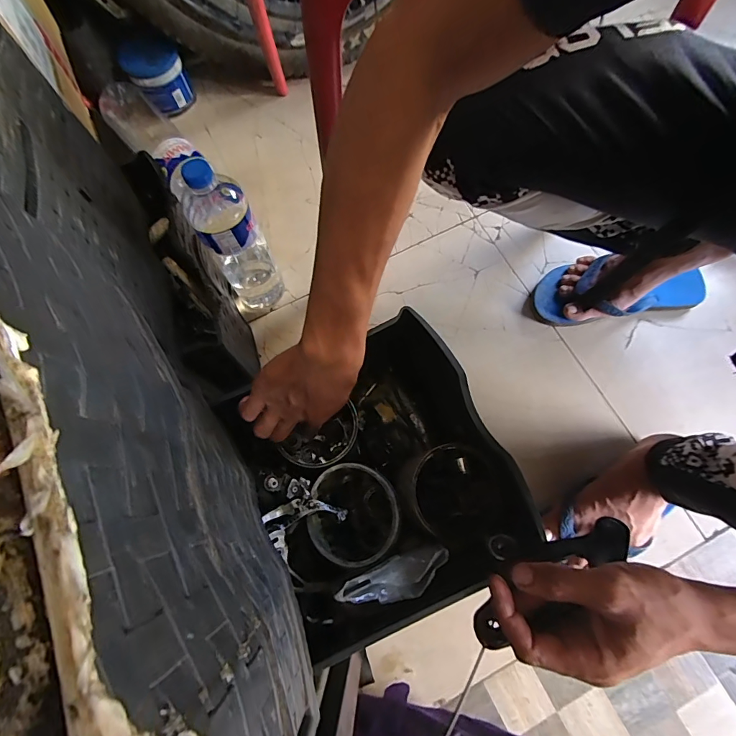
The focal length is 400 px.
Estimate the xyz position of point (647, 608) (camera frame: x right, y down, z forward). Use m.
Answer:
(0.179, 0.153, 0.256)

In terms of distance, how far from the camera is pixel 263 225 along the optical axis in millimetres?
721

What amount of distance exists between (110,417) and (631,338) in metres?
0.722

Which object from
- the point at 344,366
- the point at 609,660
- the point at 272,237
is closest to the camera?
the point at 609,660

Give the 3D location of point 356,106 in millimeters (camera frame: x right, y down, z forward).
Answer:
(-9, -189, 289)

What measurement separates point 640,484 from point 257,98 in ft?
3.131

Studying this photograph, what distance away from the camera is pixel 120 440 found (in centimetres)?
14.1

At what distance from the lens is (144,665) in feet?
0.344

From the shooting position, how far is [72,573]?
2.54 inches

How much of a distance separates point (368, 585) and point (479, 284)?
49.9cm

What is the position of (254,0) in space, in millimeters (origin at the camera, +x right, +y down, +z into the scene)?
(-177, -576, 628)

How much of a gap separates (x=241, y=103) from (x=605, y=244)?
74.3cm

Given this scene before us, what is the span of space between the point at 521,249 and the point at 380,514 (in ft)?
1.662

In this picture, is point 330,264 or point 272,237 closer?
point 330,264

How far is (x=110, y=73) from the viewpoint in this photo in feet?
2.371

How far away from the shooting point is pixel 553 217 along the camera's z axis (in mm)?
470

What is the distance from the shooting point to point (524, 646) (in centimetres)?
27.4

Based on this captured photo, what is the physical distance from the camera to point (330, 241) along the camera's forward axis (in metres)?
0.318

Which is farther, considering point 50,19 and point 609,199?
point 50,19

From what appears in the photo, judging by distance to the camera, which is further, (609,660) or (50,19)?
(50,19)

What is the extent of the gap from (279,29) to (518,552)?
96.1 centimetres

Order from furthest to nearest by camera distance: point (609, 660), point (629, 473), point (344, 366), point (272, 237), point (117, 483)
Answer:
point (272, 237) → point (629, 473) → point (344, 366) → point (609, 660) → point (117, 483)

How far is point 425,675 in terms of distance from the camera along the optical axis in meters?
0.508
